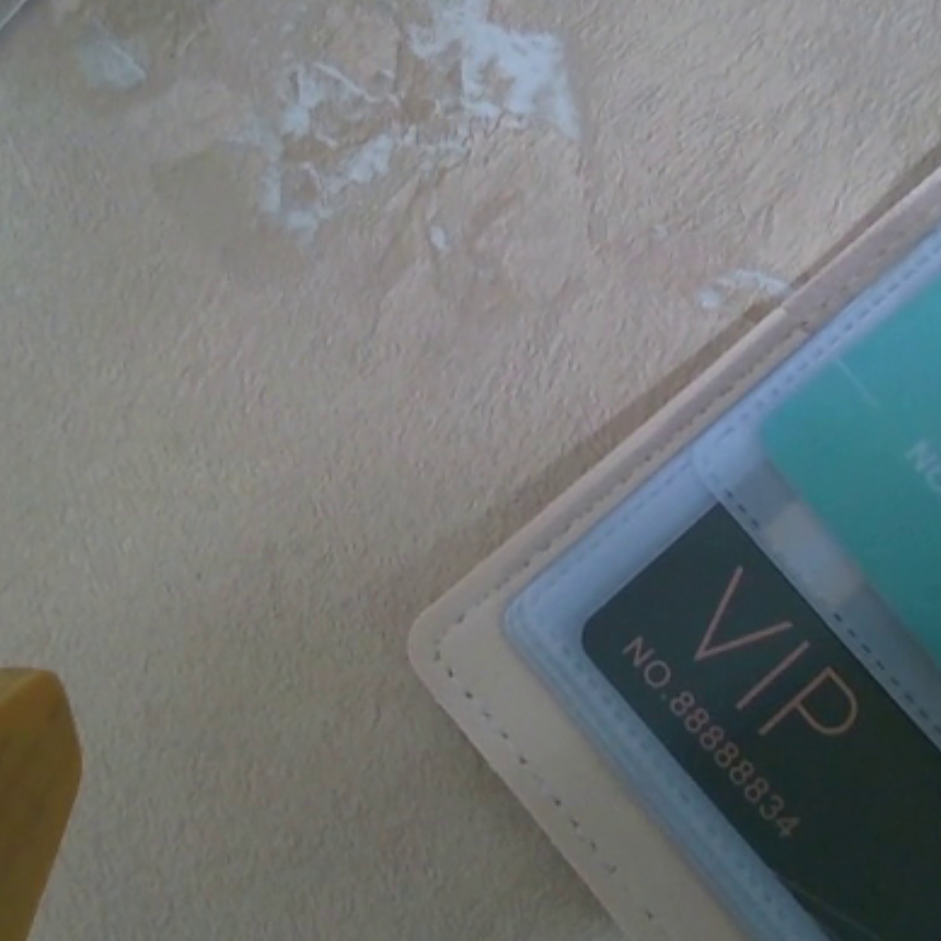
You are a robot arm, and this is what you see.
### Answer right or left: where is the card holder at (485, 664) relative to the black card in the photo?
left

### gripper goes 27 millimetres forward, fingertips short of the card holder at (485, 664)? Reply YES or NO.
NO

